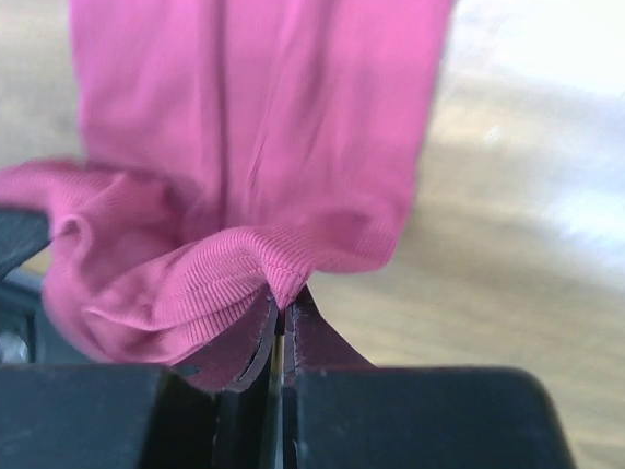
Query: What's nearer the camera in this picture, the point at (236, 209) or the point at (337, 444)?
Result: the point at (337, 444)
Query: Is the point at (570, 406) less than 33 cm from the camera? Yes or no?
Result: yes
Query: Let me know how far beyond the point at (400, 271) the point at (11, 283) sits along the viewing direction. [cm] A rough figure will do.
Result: 10 cm
